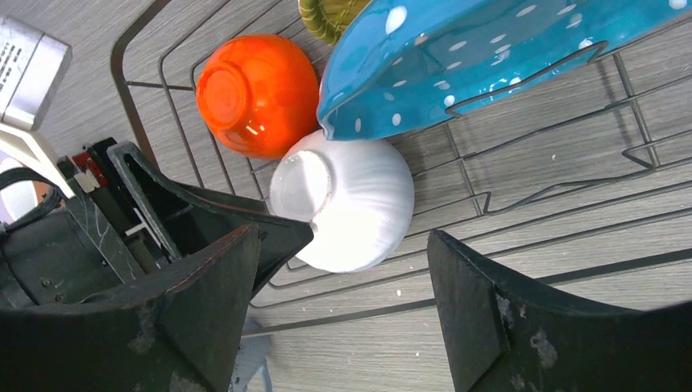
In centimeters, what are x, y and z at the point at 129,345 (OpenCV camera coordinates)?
(-3.9, 2.7, 6.3)

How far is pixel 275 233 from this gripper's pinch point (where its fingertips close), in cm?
7.2

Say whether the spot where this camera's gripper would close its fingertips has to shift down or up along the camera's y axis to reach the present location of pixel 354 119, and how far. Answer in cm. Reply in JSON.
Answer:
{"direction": "up", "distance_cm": 6.2}

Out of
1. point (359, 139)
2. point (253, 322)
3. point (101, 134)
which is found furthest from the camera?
point (101, 134)

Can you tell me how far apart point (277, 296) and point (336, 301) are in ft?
0.25

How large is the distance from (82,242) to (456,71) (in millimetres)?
216

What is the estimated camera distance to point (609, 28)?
0.20m

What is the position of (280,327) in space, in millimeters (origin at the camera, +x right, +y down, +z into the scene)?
(-78, 150, 403)

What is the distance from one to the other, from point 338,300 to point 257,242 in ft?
0.75

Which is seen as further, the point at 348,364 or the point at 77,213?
the point at 348,364

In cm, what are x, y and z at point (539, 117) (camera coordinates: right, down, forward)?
(13.9, -5.8, 25.4)

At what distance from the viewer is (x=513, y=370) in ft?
0.24

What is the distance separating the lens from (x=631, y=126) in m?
0.23

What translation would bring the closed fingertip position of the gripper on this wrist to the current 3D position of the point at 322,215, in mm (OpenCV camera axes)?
(-14, -5, 83)

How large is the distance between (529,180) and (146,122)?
43.7cm

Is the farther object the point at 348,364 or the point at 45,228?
the point at 348,364

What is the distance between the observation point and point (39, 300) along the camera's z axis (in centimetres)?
16.0

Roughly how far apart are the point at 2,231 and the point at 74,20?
444 millimetres

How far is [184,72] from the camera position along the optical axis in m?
0.40

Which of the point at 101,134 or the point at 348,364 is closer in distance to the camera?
the point at 348,364

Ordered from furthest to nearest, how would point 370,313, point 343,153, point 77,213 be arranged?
point 370,313
point 343,153
point 77,213

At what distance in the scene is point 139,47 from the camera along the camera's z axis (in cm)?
42.3

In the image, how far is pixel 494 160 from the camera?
10.76 inches

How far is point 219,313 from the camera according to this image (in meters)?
0.11

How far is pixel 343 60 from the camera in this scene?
0.402ft

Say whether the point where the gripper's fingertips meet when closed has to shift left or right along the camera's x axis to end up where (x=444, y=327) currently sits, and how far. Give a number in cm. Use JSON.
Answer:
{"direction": "right", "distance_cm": 3.7}

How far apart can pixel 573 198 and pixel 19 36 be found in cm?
32.7
